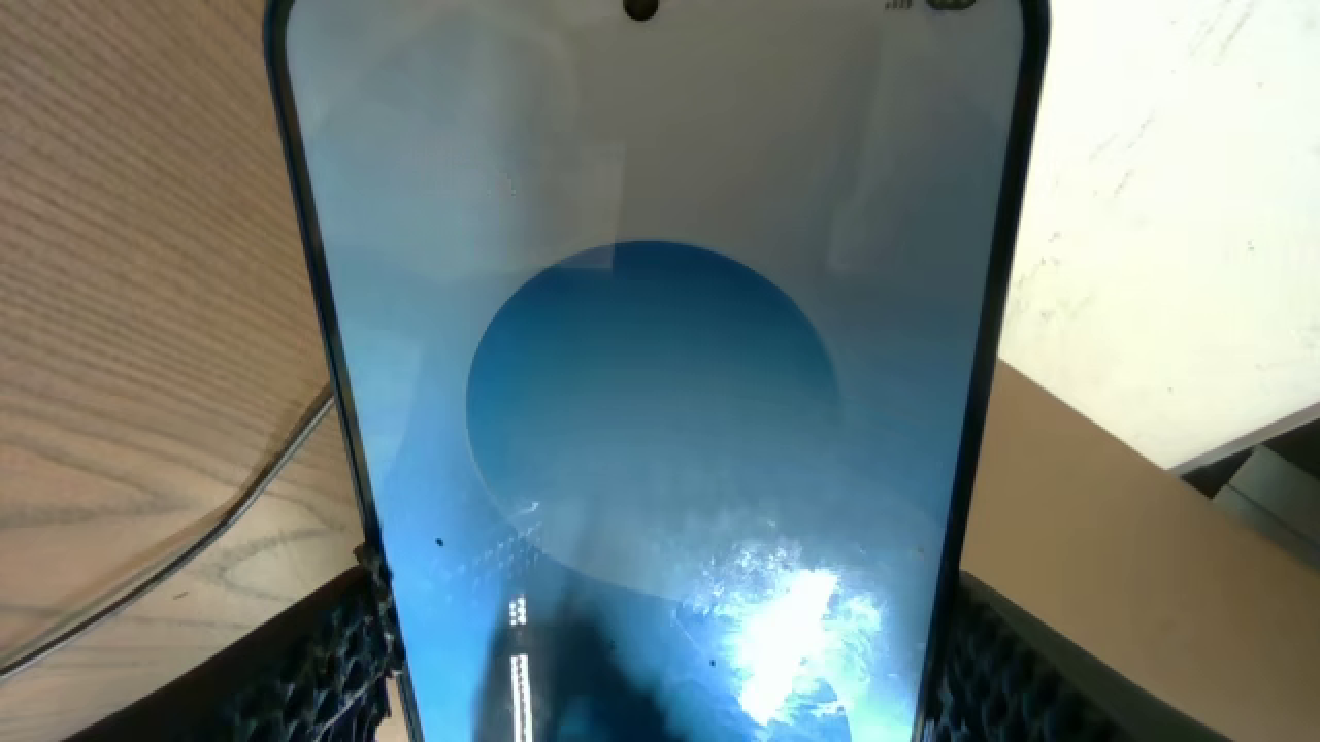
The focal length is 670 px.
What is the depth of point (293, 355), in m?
0.263
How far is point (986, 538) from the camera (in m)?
0.732
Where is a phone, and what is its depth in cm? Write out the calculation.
Location: (656, 205)
Edges: (333, 371), (991, 371)
Span in the image = 991 - 333 = 658 px
Real span: about 7.4 cm
Distance from the camera = focal length * real span / span in the image = 670 * 7.4 / 658 = 7.5 cm
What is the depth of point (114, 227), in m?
0.189
